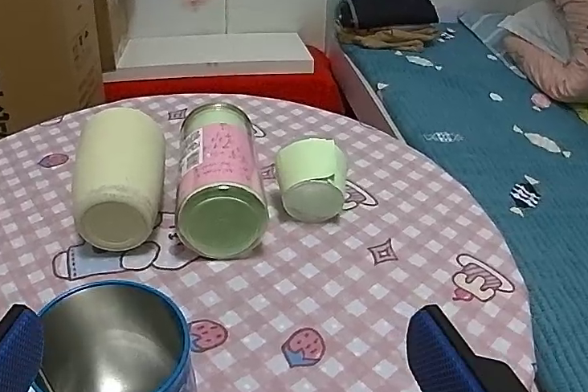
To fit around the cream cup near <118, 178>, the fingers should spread 7 centimeters.
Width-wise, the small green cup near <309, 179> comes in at 5 centimeters.
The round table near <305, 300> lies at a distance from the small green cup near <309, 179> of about 9 centimeters.
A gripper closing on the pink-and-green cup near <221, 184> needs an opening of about 6 centimeters.
